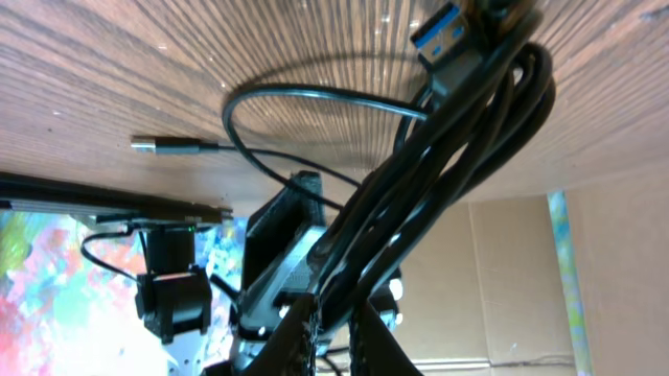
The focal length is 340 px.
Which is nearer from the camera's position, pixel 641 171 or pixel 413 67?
pixel 413 67

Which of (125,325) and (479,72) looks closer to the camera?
(479,72)

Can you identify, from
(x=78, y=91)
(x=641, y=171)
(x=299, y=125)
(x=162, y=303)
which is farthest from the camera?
(x=641, y=171)

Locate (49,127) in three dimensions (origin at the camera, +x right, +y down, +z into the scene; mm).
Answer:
(-147, -31, 173)

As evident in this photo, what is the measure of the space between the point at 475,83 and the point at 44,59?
0.14m

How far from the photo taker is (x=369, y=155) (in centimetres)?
29.0

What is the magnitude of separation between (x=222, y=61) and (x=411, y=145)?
0.08m

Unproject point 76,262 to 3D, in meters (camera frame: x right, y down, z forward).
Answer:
(-0.872, 0.250, 1.133)

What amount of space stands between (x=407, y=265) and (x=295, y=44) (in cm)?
87.5

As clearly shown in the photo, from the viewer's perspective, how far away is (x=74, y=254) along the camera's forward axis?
1138 millimetres

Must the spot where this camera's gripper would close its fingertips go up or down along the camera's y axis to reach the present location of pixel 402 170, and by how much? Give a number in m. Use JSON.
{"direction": "up", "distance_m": 0.039}

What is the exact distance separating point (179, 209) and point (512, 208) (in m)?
0.82

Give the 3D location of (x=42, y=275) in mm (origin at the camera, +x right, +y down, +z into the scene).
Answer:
(-995, 294, 1140)

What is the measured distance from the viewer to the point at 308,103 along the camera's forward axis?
171 millimetres

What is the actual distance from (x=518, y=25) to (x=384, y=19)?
40 mm

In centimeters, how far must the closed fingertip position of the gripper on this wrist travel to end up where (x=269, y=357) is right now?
3.8

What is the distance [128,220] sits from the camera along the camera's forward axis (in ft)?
1.28

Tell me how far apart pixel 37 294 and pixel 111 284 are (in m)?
0.27

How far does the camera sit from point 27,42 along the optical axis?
0.343ft

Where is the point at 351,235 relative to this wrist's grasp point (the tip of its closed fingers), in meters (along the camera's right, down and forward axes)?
(0.006, -0.020, 0.001)

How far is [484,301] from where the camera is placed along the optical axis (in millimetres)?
881

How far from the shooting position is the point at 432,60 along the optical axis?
0.11 metres

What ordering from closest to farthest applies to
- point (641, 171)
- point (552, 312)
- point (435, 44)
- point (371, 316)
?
point (371, 316) → point (435, 44) → point (641, 171) → point (552, 312)

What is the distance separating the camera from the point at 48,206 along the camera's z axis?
0.955ft

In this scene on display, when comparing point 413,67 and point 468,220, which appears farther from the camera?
point 468,220

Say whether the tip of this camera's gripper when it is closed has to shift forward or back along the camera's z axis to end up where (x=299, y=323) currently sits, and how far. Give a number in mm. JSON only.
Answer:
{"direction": "back", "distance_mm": 23}

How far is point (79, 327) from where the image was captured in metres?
1.10
